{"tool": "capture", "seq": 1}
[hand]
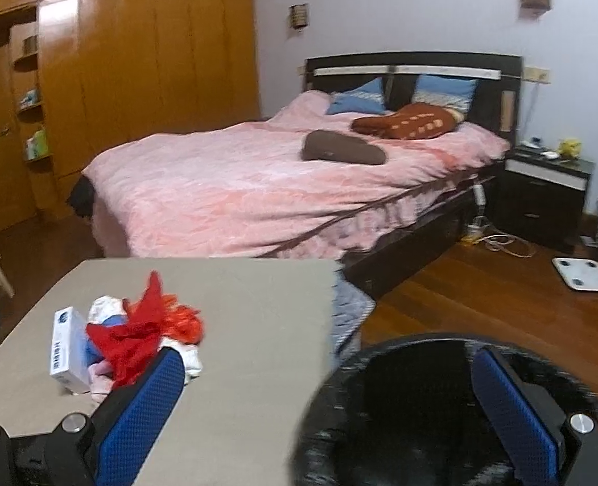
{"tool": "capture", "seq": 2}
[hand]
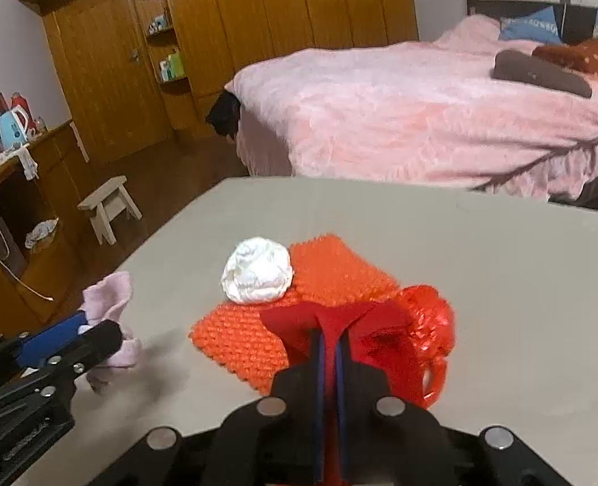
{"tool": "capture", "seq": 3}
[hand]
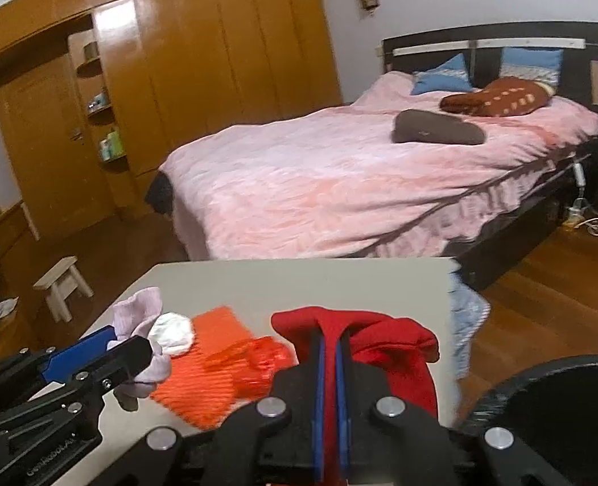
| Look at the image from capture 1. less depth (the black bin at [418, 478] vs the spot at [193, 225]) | the black bin at [418, 478] |
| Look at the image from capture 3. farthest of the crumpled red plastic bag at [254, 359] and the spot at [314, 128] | the spot at [314, 128] |
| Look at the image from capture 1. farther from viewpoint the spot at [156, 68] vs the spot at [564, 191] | the spot at [156, 68] |
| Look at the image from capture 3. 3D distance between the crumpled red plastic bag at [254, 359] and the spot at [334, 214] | 1.7 feet |
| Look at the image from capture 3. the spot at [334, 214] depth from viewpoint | 2.6 feet |
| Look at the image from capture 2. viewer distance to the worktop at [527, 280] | 0.9 feet |
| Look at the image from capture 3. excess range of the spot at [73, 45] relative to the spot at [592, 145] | 3.9 feet |
